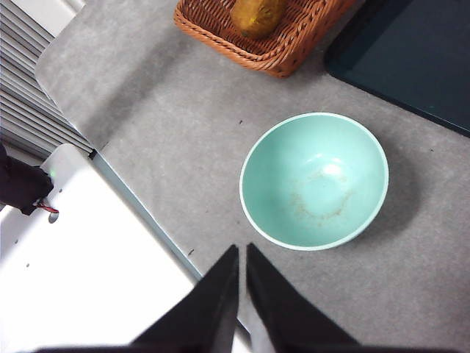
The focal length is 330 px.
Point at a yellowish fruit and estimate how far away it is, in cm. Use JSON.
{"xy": [256, 14], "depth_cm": 38.0}
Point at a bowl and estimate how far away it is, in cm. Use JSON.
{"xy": [313, 180], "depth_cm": 32.2}
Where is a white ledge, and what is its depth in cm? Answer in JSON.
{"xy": [95, 265], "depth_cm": 38.9}
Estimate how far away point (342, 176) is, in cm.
31.1
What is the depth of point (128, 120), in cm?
46.8
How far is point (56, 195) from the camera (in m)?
0.461
